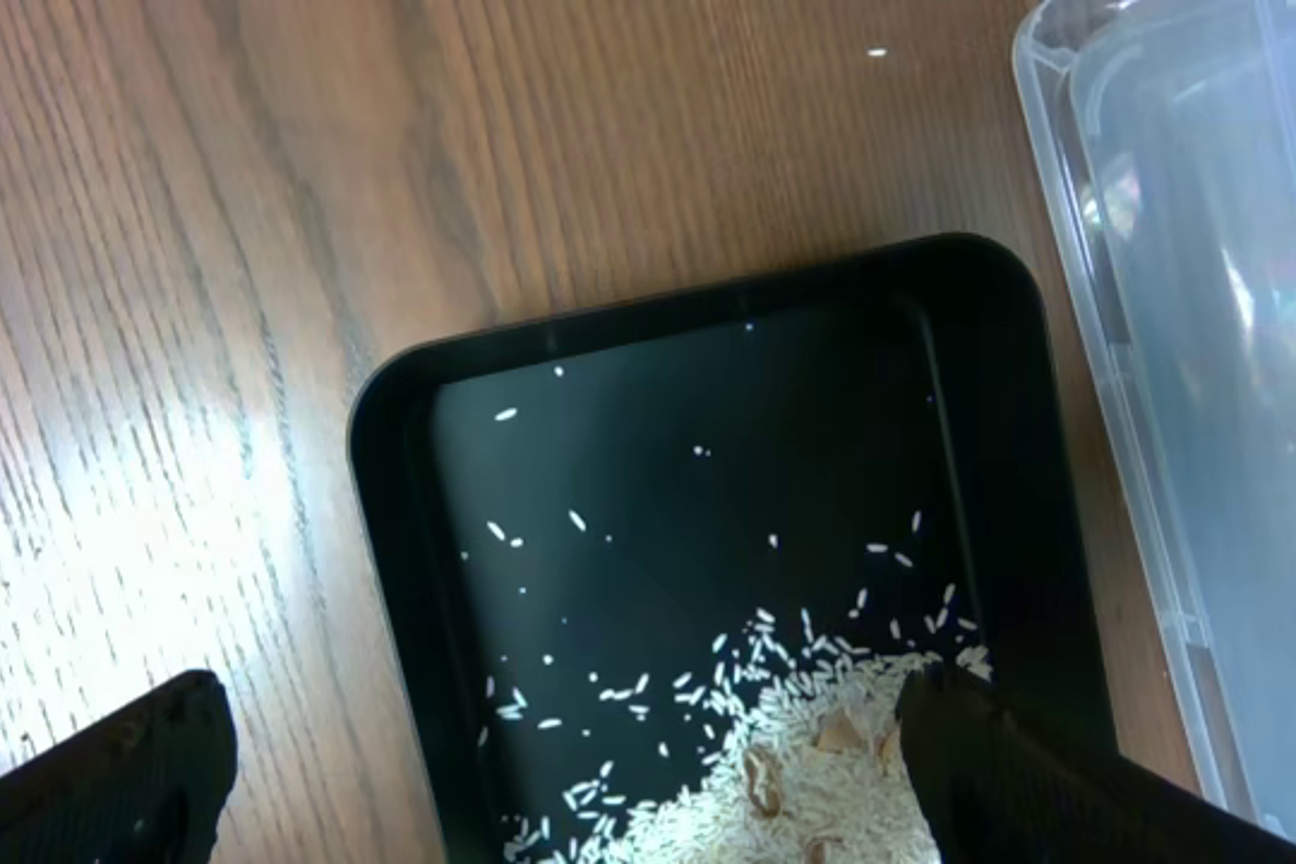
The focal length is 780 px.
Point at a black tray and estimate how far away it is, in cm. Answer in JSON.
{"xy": [853, 373], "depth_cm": 24.5}
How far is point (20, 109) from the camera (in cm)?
22.2
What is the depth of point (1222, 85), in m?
0.248
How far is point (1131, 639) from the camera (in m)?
0.262
